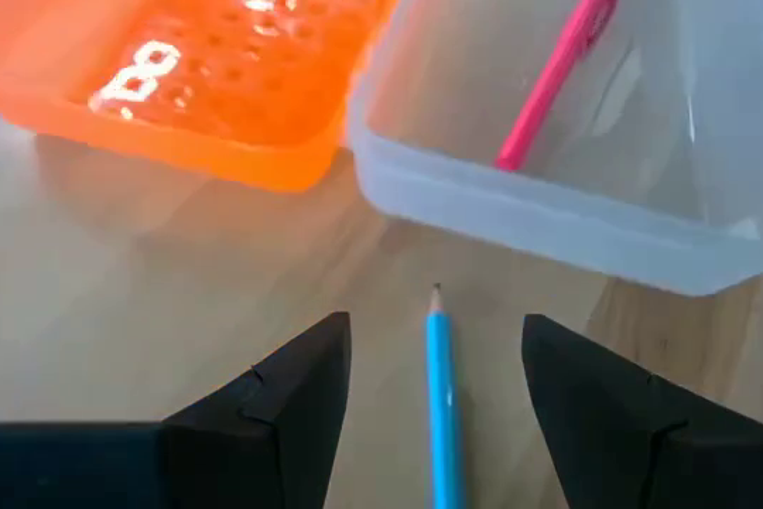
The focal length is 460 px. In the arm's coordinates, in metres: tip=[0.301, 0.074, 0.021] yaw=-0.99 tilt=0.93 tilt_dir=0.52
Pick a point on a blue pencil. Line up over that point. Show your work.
Blue pencil: at (441, 372)
Where the gripper would land: (429, 379)
Gap right in the picture ≈ 0.004 m
Gap up in the picture ≈ 0.002 m
Picture right, in the arm's axes = (cos(yaw), sin(yaw)) = (cos(-0.99), sin(-0.99)) = (0.549, -0.836)
Picture up, in the arm's axes = (-sin(yaw), cos(yaw)) = (0.836, 0.549)
Move = gap right · picture right + gap up · picture up = 0.004 · (0.549, -0.836) + 0.002 · (0.836, 0.549) = (0.004, -0.002) m
Goal = tip + move = (0.301, 0.074) + (0.004, -0.002) = (0.305, 0.072) m
Length of the move = √(0.004² + (-0.002)²) = 0.004 m
Lined up already (within 0.02 m)? 0.004 < 0.02, so yes
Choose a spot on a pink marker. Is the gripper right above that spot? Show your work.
Pink marker: at (513, 153)
Where the gripper would land: (429, 379)
Gap right in the picture ≈ 0.034 m
Gap up in the picture ≈ 0.085 m
Picture right, in the arm's axes = (cos(yaw), sin(yaw)) = (cos(-0.99), sin(-0.99)) = (0.549, -0.836)
Picture up, in the arm's axes = (-sin(yaw), cos(yaw)) = (0.836, 0.549)
Move = gap right · picture right + gap up · picture up = 0.034 · (0.549, -0.836) + 0.085 · (0.836, 0.549) = (0.090, 0.018) m
Goal = tip + move = (0.301, 0.074) + (0.090, 0.018) = (0.391, 0.092) m
Length of the move = √(0.090² + 0.018²) = 0.092 m
Lined up (within 0.02 m)? 0.092 ≥ 0.02, so no
